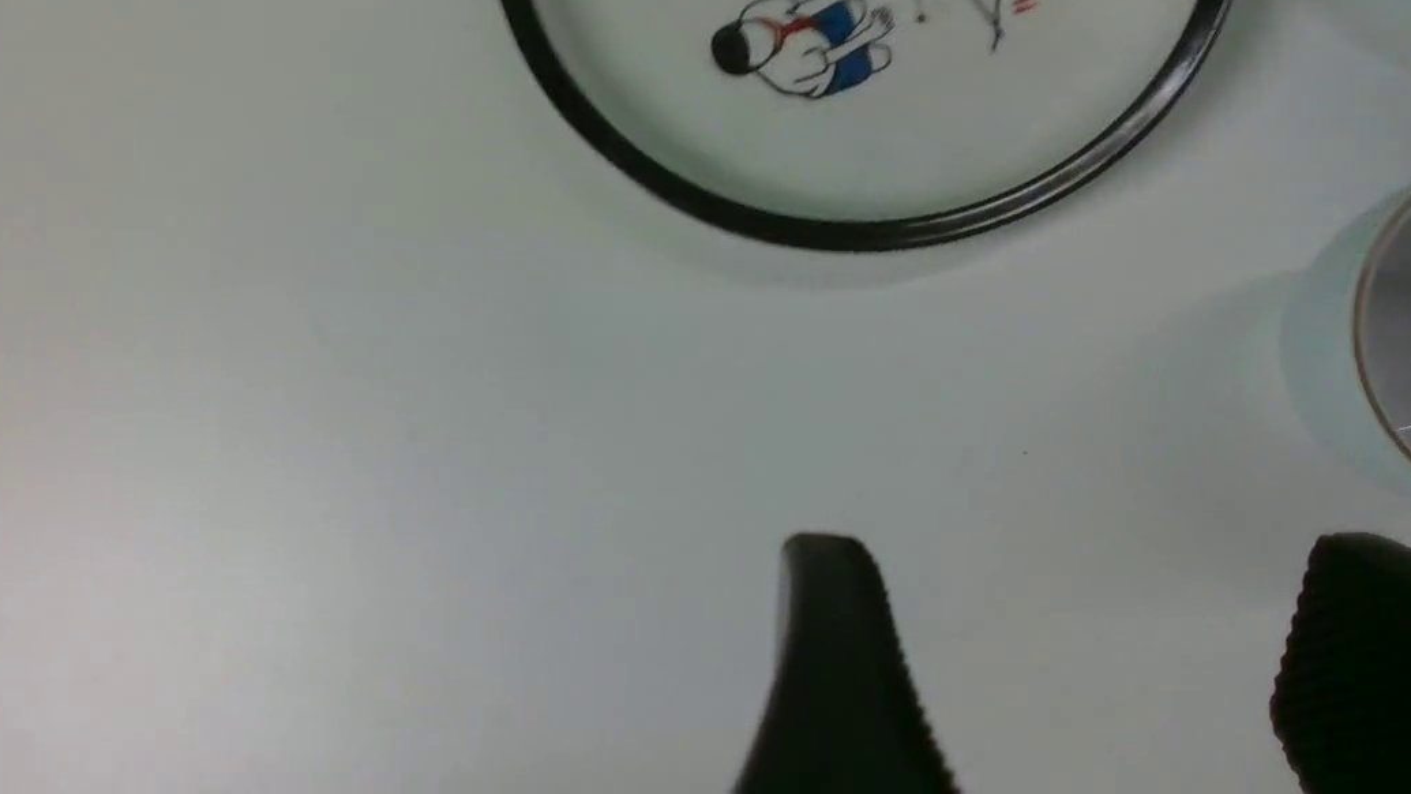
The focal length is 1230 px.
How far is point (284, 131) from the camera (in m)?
0.347
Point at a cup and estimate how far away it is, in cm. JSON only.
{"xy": [1410, 334], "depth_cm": 30.4}
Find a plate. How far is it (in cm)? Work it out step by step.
Position in the image: (865, 14)
Edge pixels: (513, 31), (1218, 31)
Apparent size = 1218 - 513 = 705 px
Physical size ≈ 17.6 cm
Depth = focal length · physical size / apparent size = 1230 · 17.6 / 705 = 30.7 cm
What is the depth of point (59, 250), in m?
0.352
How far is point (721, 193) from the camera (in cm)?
32.2
